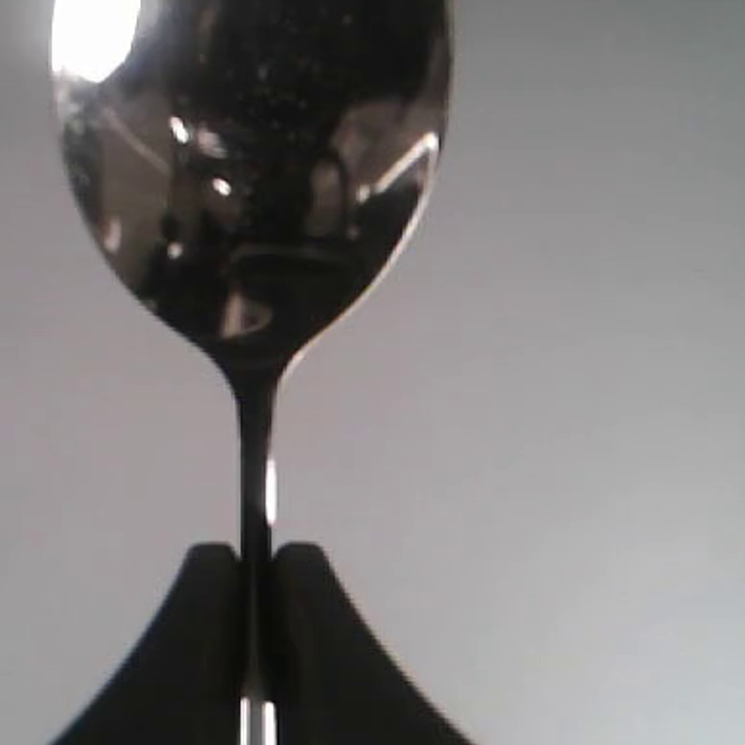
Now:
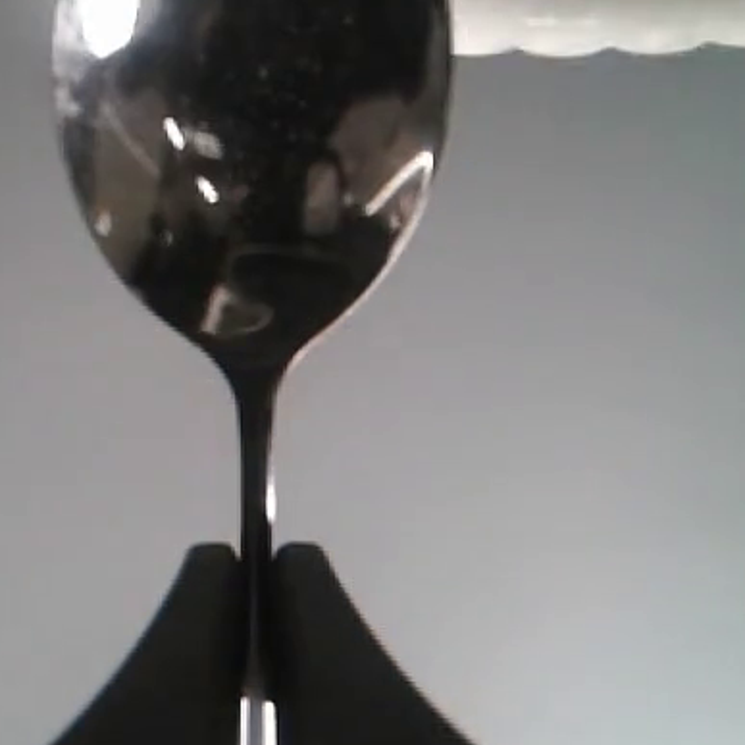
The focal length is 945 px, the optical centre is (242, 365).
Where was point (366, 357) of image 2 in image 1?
[459, 235]
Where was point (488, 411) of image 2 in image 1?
[585, 285]
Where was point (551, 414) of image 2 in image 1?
[652, 286]
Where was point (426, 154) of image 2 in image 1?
moved
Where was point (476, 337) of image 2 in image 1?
[572, 211]
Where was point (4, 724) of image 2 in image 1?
[122, 594]
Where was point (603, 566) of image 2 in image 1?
[707, 439]
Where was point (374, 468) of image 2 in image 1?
[469, 346]
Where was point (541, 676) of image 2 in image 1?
[643, 548]
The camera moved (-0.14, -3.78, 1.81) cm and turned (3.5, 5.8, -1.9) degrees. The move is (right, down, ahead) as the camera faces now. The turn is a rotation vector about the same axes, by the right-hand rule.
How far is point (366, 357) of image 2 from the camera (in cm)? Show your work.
Same point in image 1: (459, 235)
Lens distortion: small
Without the rotation = (459, 235) rotated by (-3.5, -5.8, 1.9) degrees = (362, 301)
Parallax in y = 301 − 357 = -56 px
Pixels from centre = 301 − 365 = -64 px
Depth = (focal length × move down − pixels from centre × move ahead) ÷ parallax = (945 × (-3.78) − (-64) × 1.81) ÷ (-56) = (-3572.1 − (-115.84)) ÷ (-56) = -3456.26 ÷ (-56) = 61.7 cm
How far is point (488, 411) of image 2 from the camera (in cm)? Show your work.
Same point in image 1: (585, 285)
Lens distortion: small
Without the rotation = (585, 285) rotated by (-3.5, -5.8, 1.9) degrees = (481, 354)
Parallax in y = 354 − 411 = -57 px
Pixels from centre = 354 − 365 = -11 px
Depth = (focal length × move down − pixels from centre × move ahead) ÷ parallax = (945 × (-3.78) − (-11) × 1.81) ÷ (-57) = (-3572.1 − (-19.91)) ÷ (-57) = -3552.19 ÷ (-57) = 62.3 cm
